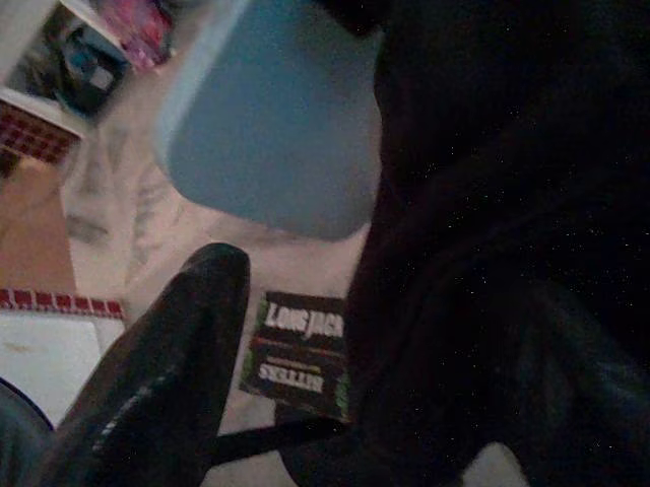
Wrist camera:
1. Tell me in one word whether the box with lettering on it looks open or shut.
Shut
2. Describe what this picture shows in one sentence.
A dim, blurry close-up shows dark gripper parts over a pale surface, with a dark box printed "LONG JACK" and "BITTERS", a rounded light blue object, and assorted items with red checkered edges on the left.
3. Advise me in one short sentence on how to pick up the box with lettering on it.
Grip it gently by two opposite sides so that it doesn't get crushed.
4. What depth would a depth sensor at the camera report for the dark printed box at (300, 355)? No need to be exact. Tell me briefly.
Looks like 73 cm.
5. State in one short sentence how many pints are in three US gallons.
There are 24 US pints in three US gallons.
